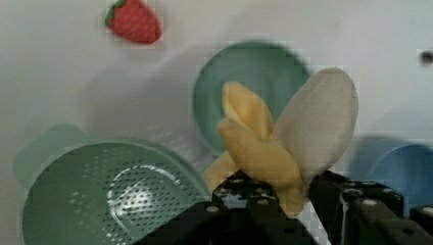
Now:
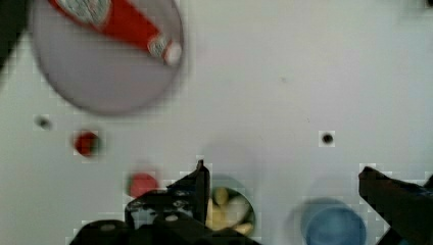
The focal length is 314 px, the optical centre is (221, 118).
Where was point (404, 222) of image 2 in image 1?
on the gripper
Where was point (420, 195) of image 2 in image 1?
on the gripper
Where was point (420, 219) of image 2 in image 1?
on the gripper
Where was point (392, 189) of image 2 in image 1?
on the gripper
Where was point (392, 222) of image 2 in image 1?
on the gripper
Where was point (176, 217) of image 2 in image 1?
on the gripper
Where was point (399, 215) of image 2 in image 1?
on the gripper
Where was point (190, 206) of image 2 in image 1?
on the gripper
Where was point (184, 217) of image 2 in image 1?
on the gripper
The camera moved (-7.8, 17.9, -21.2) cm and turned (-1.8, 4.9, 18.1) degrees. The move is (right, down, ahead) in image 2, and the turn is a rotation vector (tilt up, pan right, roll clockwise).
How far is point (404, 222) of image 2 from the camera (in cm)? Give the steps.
Match in image 1: it moves with the camera, so can't triangulate
Estimated depth ≈ 13.0 cm
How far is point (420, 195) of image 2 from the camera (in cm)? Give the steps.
Match in image 1: it moves with the camera, so can't triangulate
Estimated depth ≈ 12.5 cm
